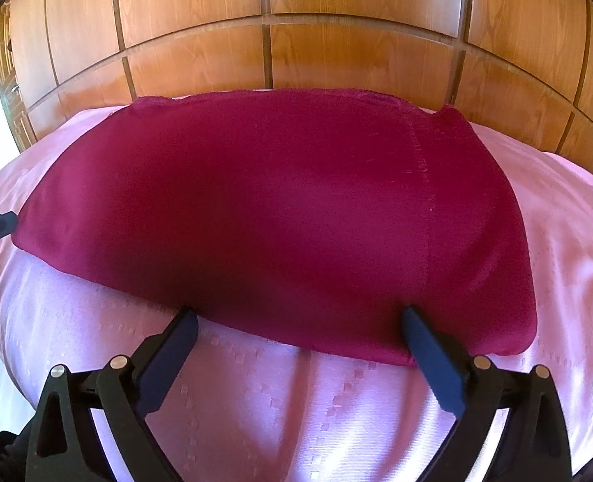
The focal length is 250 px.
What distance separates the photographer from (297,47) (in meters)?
0.393

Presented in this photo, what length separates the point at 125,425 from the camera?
4.0 centimetres

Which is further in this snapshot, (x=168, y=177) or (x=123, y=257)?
(x=168, y=177)

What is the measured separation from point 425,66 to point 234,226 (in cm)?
49.6

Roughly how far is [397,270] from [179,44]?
61.8cm

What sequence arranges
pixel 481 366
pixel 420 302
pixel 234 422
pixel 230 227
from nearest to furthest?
1. pixel 481 366
2. pixel 234 422
3. pixel 420 302
4. pixel 230 227

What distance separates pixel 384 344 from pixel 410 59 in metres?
0.509

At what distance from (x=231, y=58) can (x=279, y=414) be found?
58.1 centimetres

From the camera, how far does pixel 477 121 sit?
1.342 feet

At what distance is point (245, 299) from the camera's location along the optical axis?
11.6 centimetres

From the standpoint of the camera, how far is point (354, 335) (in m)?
0.107

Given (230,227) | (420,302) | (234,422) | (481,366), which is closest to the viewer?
(481,366)

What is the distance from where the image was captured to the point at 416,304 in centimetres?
11.2

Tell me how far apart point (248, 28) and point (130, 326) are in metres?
0.537

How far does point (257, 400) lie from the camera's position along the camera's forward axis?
9.0 cm

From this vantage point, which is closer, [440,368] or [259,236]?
[440,368]

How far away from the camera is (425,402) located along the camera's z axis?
8.6cm

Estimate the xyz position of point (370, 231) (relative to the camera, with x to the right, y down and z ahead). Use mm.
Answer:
(39, -5, 130)

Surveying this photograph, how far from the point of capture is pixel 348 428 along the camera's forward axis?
8.1 centimetres

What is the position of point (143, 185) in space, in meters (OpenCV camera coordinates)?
(-0.108, -0.040, 0.154)

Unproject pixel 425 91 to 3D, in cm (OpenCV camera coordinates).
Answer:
(26.4, -30.5, 40.3)

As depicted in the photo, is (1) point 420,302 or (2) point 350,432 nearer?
(2) point 350,432

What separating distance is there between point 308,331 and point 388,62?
0.502m
